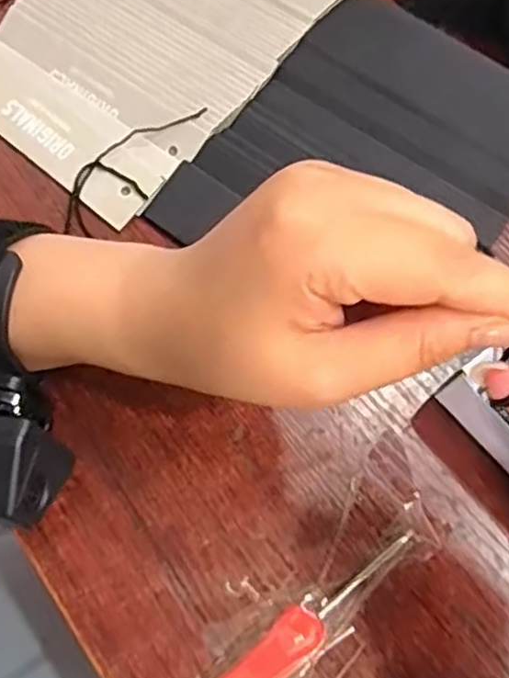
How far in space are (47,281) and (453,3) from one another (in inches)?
11.39

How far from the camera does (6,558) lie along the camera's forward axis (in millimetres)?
390

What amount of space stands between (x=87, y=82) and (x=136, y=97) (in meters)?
0.026

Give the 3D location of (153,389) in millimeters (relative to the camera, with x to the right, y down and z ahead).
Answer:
(-41, 19, 274)

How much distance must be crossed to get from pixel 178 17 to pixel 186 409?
0.196 m

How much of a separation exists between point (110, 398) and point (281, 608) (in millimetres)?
96

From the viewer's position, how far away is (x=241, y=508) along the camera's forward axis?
0.853 ft

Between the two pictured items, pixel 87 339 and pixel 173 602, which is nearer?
pixel 87 339

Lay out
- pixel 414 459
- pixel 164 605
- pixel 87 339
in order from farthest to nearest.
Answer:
pixel 414 459
pixel 164 605
pixel 87 339

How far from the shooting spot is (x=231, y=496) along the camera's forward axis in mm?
261

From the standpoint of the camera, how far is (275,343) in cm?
17.7

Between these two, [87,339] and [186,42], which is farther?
[186,42]

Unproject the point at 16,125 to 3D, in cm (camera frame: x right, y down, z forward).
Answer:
(-11.3, -10.2, 30.6)

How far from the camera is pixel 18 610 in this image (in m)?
0.365

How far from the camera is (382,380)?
184 mm

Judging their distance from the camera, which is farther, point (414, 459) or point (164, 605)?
point (414, 459)

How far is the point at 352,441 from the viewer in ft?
0.903

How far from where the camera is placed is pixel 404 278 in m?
0.168

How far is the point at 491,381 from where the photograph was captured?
7.14 inches

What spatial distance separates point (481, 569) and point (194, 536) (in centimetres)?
10.2

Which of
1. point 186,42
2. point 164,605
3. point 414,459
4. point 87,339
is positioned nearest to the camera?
point 87,339

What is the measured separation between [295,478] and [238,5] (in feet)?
0.755

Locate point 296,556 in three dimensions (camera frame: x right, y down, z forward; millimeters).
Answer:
(13, 75, 255)
